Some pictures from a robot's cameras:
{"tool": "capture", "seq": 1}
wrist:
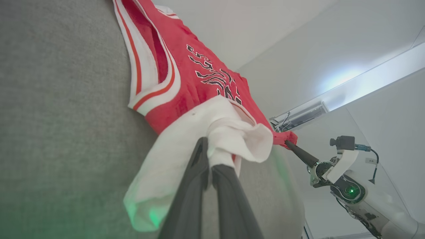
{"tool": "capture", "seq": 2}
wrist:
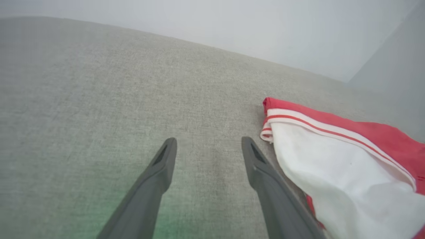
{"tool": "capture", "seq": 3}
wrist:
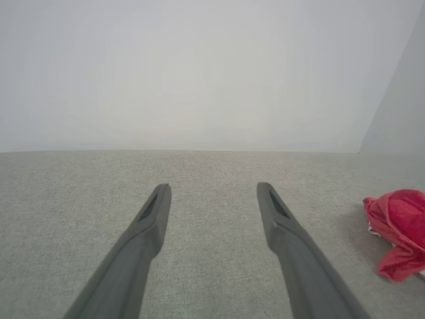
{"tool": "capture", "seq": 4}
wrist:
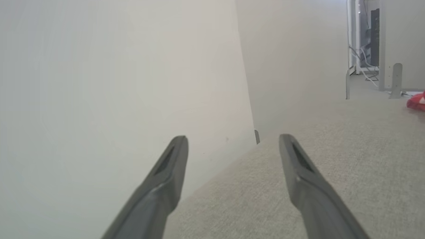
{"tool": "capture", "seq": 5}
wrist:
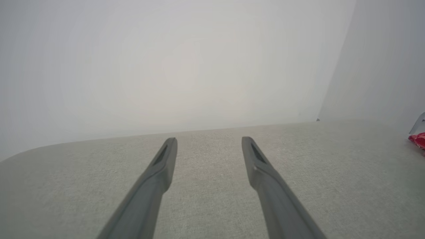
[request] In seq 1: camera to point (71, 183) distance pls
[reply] About 88 mm
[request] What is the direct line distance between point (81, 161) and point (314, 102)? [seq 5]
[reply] About 806 mm
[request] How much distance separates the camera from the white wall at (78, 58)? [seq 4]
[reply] About 288 mm
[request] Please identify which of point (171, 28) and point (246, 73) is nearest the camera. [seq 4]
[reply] Point (171, 28)
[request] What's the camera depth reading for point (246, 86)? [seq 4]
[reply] About 515 mm
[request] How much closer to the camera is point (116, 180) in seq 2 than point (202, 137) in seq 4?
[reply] 321 mm
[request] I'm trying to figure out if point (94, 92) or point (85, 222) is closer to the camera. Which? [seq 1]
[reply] Point (85, 222)
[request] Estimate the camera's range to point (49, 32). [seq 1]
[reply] About 117 mm
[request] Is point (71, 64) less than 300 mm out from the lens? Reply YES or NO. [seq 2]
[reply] YES
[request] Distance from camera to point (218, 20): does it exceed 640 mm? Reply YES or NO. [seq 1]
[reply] NO
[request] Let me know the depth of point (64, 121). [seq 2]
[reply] About 134 mm
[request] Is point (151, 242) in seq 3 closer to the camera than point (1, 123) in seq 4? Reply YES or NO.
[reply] YES
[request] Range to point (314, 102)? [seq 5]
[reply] About 699 mm
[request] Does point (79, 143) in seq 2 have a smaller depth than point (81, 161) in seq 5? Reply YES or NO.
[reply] YES
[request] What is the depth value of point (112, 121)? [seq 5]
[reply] About 502 mm
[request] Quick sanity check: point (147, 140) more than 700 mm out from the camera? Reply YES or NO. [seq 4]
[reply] NO
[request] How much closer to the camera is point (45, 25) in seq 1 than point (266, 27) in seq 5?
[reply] 402 mm
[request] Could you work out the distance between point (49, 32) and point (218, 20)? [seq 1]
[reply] About 476 mm
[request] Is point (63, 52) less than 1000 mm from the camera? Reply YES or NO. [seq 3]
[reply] YES
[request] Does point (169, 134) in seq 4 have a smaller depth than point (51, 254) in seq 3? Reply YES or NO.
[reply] NO
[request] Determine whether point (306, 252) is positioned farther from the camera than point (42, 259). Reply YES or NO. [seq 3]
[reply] NO
